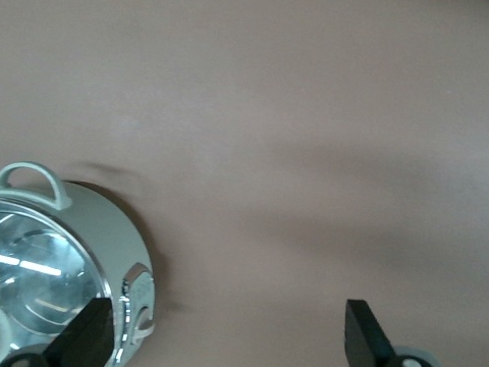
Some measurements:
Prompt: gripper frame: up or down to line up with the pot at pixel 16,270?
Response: Down.

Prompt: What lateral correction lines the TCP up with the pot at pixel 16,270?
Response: Left 277 millimetres.

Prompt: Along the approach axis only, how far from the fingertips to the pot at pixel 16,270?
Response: 302 millimetres.

